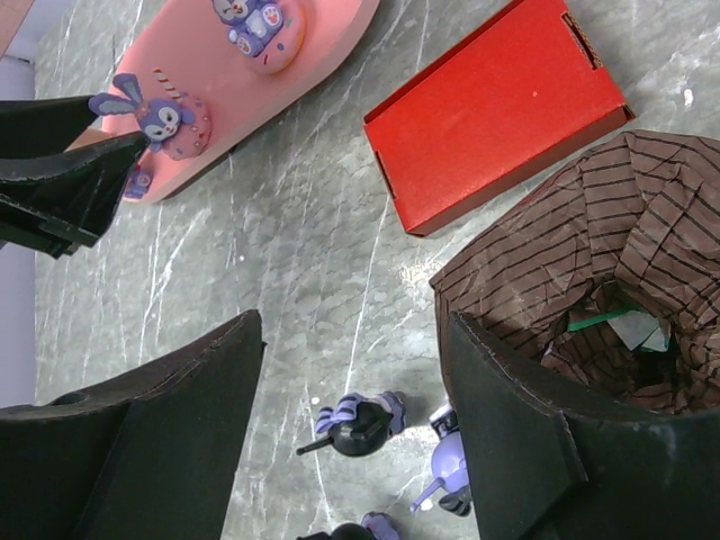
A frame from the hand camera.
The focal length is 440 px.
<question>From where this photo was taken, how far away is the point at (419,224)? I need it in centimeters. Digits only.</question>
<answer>26.0</answer>
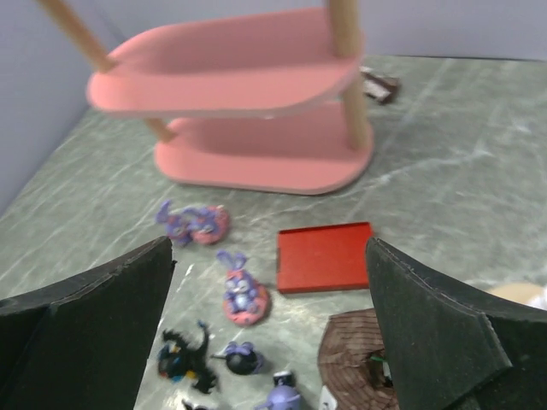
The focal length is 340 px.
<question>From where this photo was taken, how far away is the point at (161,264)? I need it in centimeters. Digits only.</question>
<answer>13.4</answer>
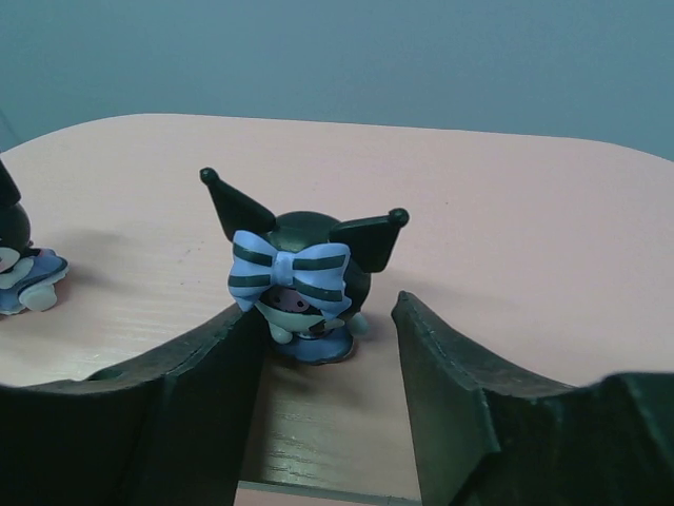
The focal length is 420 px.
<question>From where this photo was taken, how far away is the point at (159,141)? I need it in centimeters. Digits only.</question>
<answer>21.6</answer>
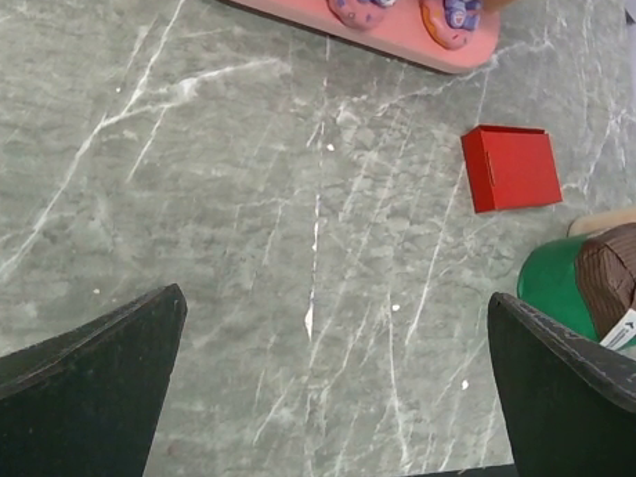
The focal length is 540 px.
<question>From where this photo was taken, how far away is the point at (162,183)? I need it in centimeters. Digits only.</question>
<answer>35.2</answer>
